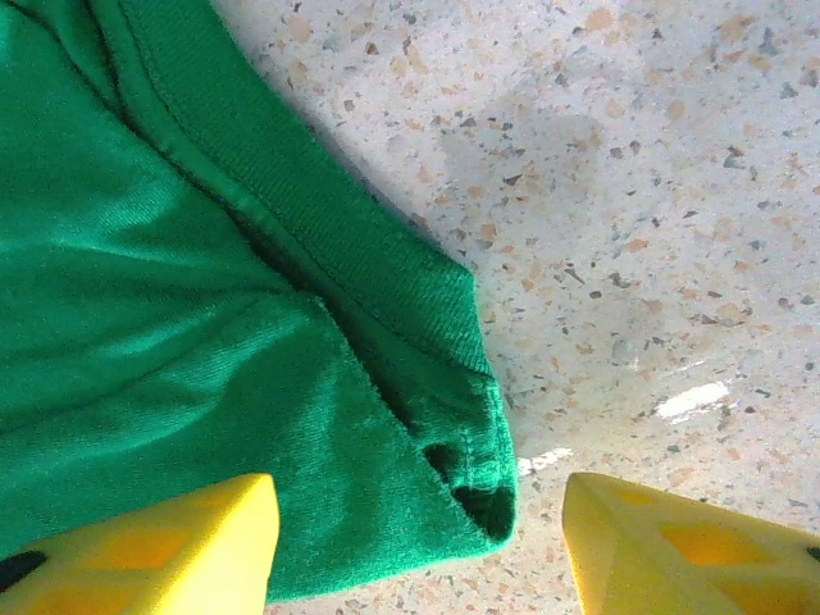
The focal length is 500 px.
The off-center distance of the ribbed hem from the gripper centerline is 44 mm to the left.
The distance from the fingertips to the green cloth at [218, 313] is 56 mm.
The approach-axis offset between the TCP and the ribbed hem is 37 mm.
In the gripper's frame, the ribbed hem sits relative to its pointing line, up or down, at 71 mm up.
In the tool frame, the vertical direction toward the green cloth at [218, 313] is up.
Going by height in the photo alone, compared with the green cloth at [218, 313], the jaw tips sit lower.
